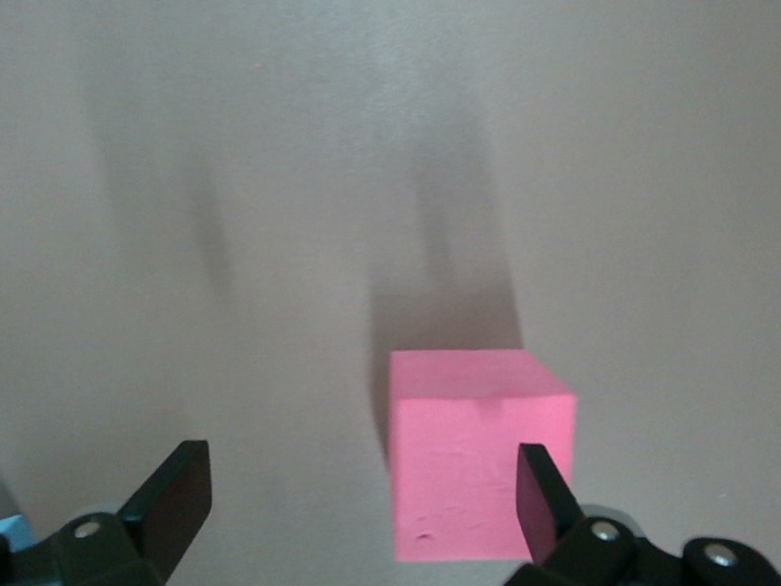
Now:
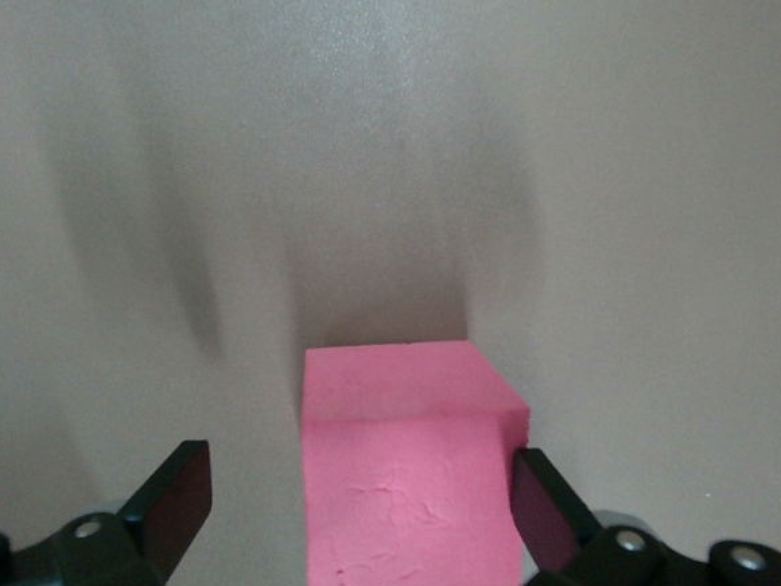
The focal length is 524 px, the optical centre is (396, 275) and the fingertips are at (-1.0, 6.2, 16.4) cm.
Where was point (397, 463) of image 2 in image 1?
[469, 434]
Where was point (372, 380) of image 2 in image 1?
[449, 372]
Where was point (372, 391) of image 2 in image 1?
[449, 379]
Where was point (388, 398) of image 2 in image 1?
[462, 384]
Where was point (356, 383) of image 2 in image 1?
[436, 374]
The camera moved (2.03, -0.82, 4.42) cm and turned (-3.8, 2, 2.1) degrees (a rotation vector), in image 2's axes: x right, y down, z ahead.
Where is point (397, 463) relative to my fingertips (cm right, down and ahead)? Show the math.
Same point in image 1: (469, 434)
Lens distortion: small
With the camera's turn undone = (469, 434) rotated by (3.8, -2, -2.1) degrees = (454, 394)
Parallax in y = 394 − 463 = -69 px
Pixels from centre = 394 − 275 = 119 px
Depth = (focal length × move down − pixels from centre × move ahead) / parallax = (524 × (-0.82) − 119 × 4.42) / (-69) = (-429.68 − 525.98) / (-69) = -955.66 / (-69) = 13.9 cm
Right of the camera = (x − centre x) × depth / focal length = (397 − 396) × 13.9 / 524 = 0.0 cm
Down from the camera = (y − centre y) × depth / focal length = (463 − 275) × 13.9 / 524 = 5.0 cm
Offset = (right, down, depth) − fingertips = (0.0, 5.0, 13.9) − (-1.0, 6.2, 16.4) = (1.0, -1.2, -2.5) cm
Is that point where the fingertips would close? maybe
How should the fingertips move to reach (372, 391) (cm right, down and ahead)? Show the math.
Same point in image 1: (449, 379)
Lens distortion: small
With the camera's turn undone = (449, 379) rotated by (3.8, -2, -2.1) degrees = (433, 341)
Parallax in x = 433 − 372 = 61 px
Pixels from centre = 433 − 396 = 37 px
Depth = (focal length × move right − pixels from centre × move ahead) / parallax = (524 × 2.03 − 37 × 4.42) / 61 = (1063.72 − 163.54) / 61 = 900.18 / 61 = 14.8 cm
Right of the camera = (x − centre x) × depth / focal length = (372 − 396) × 14.8 / 524 = -0.7 cm
Down from the camera = (y − centre y) × depth / focal length = (391 − 275) × 14.8 / 524 = 3.3 cm
Offset = (right, down, depth) − fingertips = (-0.7, 3.3, 14.8) − (-1.0, 6.2, 16.4) = (0.3, -2.9, -1.6) cm
Is that point where the fingertips would close? no
